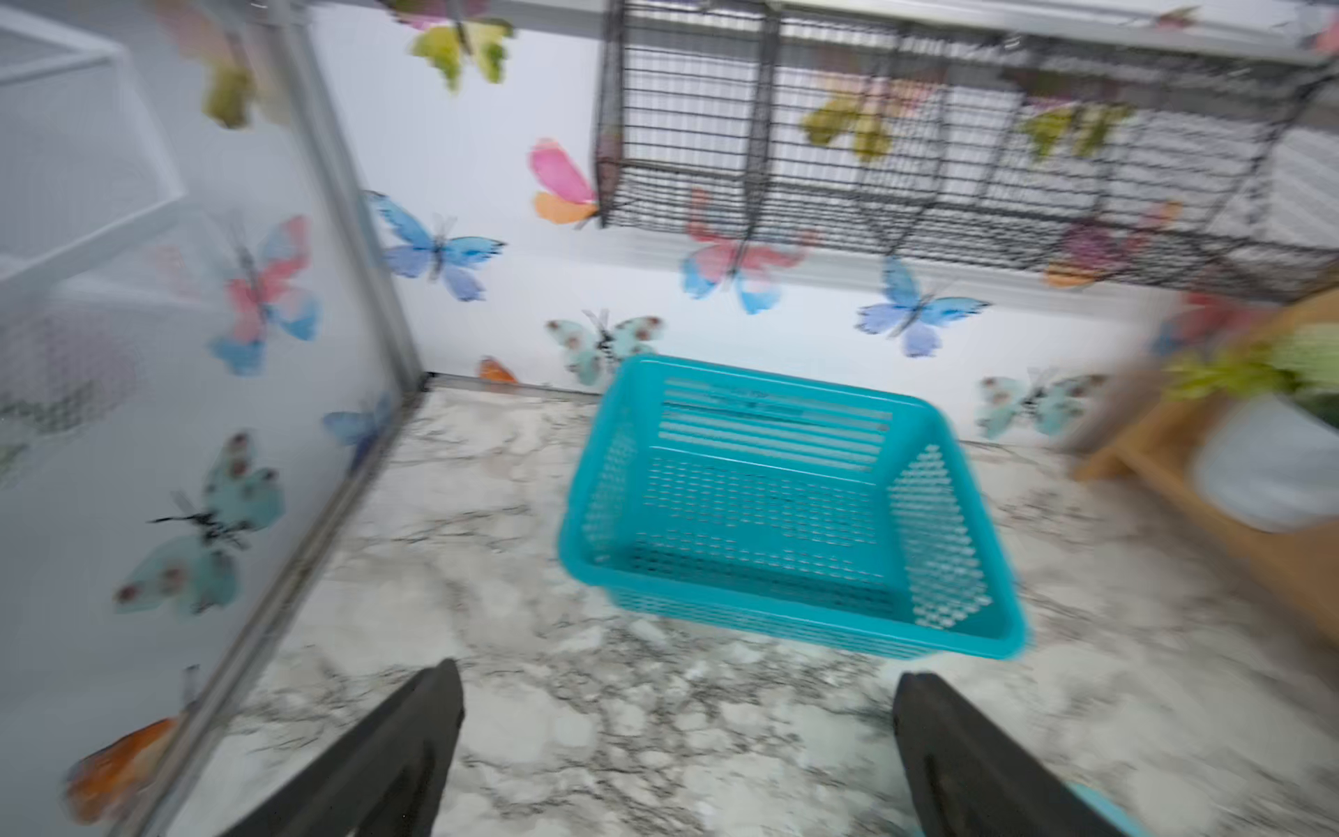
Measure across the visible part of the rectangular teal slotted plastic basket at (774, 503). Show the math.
True size ≈ 35.0 cm
Opposite edges: (577, 471), (998, 544)
Size in the image = √((998 − 577)² + (544 − 471)²) = 427 px
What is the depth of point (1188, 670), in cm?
43.0
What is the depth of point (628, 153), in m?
0.446
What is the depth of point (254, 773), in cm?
32.8
